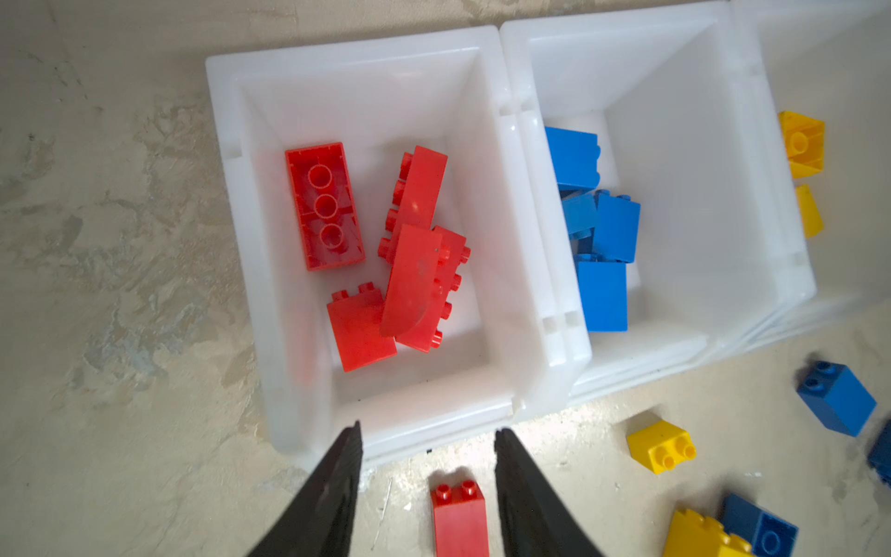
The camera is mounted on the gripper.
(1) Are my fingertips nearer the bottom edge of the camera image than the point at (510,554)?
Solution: No
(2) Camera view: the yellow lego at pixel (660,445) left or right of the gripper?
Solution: Right
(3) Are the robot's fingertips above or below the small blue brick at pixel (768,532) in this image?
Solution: Above
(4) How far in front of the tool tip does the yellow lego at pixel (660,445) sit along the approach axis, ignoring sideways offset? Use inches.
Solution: 2.7 inches
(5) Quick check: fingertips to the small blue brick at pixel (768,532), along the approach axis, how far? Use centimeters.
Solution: 4.7 centimeters
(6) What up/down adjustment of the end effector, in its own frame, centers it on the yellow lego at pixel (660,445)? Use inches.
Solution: 3.8 inches down
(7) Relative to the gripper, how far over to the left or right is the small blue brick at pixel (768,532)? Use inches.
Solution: 8.8 inches to the right
